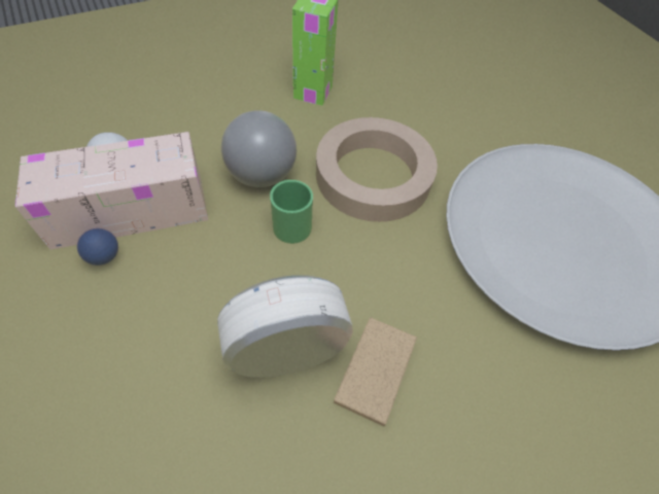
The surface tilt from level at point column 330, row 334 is 90°.
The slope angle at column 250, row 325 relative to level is 30°.
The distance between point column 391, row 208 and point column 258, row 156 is 12 cm.
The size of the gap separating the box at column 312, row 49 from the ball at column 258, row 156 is 8 cm.
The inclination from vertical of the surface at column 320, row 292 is 56°.
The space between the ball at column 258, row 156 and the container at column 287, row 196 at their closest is 2 cm.
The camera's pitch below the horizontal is 56°.
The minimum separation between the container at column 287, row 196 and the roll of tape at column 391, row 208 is 3 cm.
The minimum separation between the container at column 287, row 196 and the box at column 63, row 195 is 6 cm.
